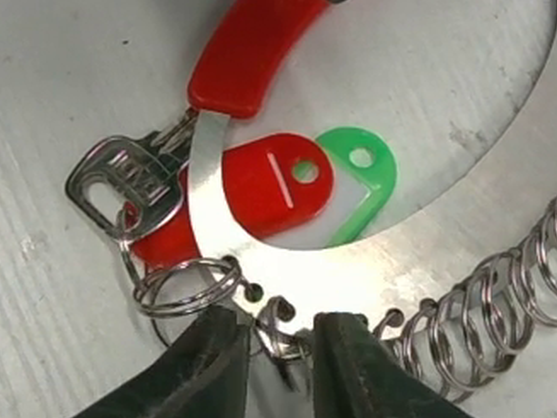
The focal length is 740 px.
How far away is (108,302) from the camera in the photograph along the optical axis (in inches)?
6.41

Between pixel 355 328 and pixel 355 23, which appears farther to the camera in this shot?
pixel 355 23

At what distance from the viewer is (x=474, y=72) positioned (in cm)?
18.5

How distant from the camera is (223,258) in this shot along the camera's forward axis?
164mm

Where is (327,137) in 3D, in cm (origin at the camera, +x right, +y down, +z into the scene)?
(1.2, -1.7, 17.6)

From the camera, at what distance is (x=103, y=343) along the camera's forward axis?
0.528 ft

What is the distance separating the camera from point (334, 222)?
0.562 feet

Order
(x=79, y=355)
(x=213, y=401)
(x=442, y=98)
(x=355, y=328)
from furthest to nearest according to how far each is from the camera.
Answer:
(x=442, y=98) > (x=79, y=355) > (x=355, y=328) > (x=213, y=401)

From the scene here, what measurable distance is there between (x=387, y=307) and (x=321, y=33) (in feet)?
0.22

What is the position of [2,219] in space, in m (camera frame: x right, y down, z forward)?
(-0.061, 0.002, 0.165)

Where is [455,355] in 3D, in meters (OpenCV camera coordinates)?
(0.040, 0.033, 0.166)

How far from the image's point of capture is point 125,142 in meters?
0.17

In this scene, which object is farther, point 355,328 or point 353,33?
point 353,33

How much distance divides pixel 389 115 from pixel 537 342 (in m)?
0.06

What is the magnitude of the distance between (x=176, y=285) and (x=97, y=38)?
62 millimetres

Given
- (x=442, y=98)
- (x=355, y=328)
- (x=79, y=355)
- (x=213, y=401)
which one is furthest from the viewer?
(x=442, y=98)

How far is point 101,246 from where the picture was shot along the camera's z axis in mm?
166

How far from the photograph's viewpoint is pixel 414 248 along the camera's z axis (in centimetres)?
17.1

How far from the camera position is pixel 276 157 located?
170 mm

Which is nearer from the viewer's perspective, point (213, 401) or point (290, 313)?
point (213, 401)

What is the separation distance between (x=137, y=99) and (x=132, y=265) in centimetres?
3.9
